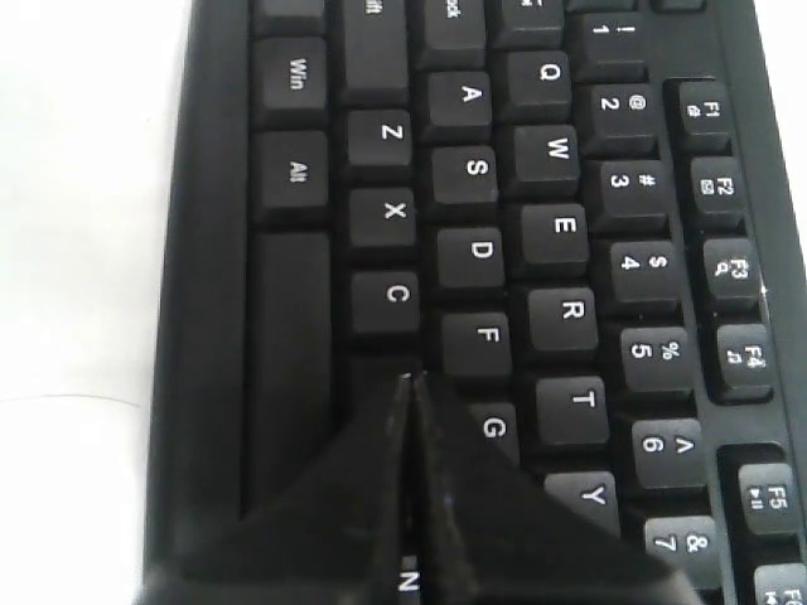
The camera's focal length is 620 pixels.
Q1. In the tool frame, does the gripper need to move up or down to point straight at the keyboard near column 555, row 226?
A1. Up.

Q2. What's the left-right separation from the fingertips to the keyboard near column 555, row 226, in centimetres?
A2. Right by 3.2 centimetres.

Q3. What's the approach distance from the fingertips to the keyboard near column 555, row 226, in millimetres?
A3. Around 30 millimetres.

